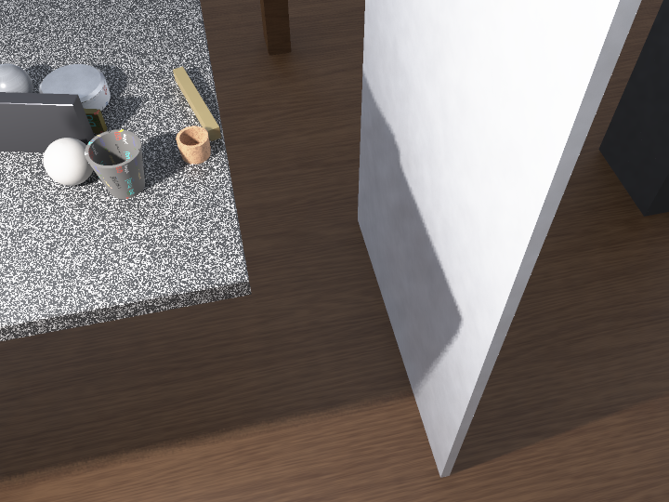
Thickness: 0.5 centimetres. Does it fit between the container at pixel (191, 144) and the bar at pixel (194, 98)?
Yes.
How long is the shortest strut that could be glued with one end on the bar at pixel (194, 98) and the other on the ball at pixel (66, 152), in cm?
14.2 centimetres.
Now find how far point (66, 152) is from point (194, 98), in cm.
19.0 centimetres.
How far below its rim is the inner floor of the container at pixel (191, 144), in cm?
2.4 centimetres.
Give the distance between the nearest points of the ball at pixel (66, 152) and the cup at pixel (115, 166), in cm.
1.1 centimetres.
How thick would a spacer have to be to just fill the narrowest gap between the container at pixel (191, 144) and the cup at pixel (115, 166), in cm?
4.8 centimetres.
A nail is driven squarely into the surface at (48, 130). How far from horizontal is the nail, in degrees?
0 deg.
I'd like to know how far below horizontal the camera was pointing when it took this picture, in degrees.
53 deg.
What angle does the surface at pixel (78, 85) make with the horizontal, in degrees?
0 deg.
